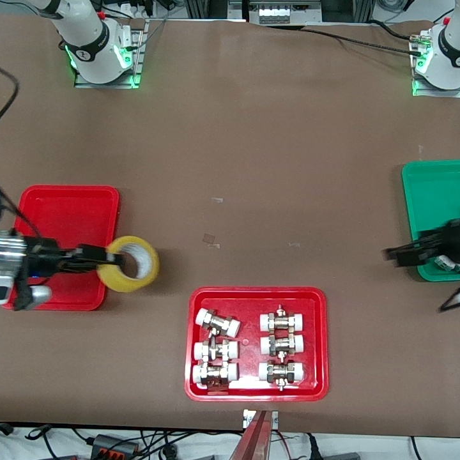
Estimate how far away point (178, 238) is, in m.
1.111
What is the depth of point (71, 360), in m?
1.010
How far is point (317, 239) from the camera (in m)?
1.110
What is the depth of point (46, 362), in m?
1.006
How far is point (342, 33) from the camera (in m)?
1.320
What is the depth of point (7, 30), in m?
1.337
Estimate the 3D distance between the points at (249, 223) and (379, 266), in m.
0.359
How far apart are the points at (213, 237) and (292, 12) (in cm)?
165.0
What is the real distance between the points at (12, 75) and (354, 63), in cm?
105.7
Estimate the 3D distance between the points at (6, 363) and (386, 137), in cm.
116.2
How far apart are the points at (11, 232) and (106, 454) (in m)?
0.536
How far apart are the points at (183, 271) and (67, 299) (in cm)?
29.8
